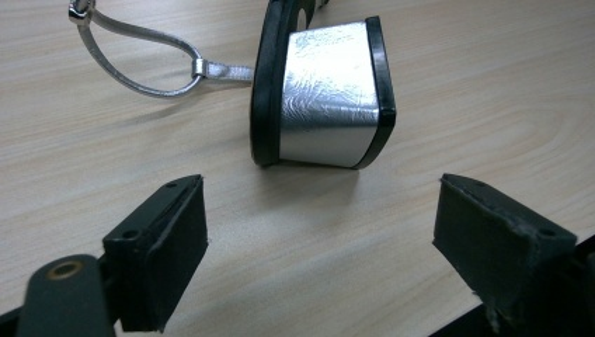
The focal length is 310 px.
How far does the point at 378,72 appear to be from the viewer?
0.362 feet

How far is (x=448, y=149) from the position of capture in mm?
168

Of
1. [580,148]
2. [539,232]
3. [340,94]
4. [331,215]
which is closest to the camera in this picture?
[539,232]

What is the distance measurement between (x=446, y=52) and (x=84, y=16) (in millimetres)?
220

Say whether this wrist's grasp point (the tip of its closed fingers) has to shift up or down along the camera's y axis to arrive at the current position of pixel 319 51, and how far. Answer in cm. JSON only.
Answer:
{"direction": "up", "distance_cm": 5.1}

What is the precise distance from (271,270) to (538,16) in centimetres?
32.4

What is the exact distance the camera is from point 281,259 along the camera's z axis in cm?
12.3

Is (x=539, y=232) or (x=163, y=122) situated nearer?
(x=539, y=232)

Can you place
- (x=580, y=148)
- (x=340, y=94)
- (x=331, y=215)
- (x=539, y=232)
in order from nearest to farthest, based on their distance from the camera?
(x=539, y=232) → (x=340, y=94) → (x=331, y=215) → (x=580, y=148)

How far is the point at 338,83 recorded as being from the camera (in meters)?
0.11

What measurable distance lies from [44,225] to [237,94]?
0.11m

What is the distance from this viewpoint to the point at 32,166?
0.439 feet

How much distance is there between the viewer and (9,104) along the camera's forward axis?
0.499ft

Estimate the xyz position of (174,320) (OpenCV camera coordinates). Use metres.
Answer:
(-0.043, 0.054, 0.107)

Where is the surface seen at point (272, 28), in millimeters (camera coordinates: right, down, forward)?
(-9, -52, 114)

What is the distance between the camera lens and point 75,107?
155 mm

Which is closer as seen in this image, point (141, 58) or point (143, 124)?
point (143, 124)

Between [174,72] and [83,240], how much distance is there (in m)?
0.10

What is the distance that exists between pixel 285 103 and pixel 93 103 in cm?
11.4

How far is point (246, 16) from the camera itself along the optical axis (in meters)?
0.22

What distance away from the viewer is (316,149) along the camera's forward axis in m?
0.12

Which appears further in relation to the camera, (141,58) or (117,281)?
(141,58)

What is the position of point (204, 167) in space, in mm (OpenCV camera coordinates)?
(-44, 0, 143)

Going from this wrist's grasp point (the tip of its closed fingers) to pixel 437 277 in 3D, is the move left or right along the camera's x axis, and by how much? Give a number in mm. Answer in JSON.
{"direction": "right", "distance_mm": 48}

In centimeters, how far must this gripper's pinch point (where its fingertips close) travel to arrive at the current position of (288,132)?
2.4

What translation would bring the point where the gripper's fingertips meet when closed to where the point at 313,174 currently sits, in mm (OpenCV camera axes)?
(-2, -5, 35)

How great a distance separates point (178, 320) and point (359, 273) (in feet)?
0.23
